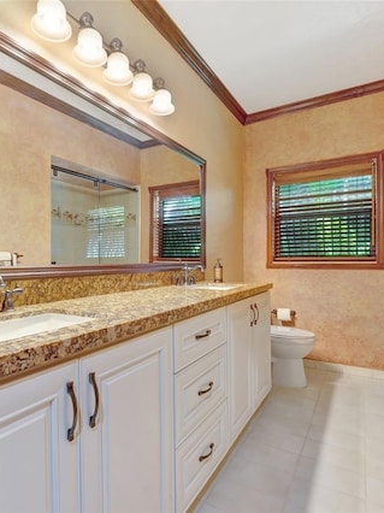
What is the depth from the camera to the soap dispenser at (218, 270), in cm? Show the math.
Opposite edges: (218, 258), (218, 283)
Real span across the line of sight ≈ 19.0 cm
Span in pixels = 283 - 258 = 25 px
Focal length ≈ 330 px
Depth = focal length * real span / span in pixels = 330 * 19.0 / 25 = 250.8 cm
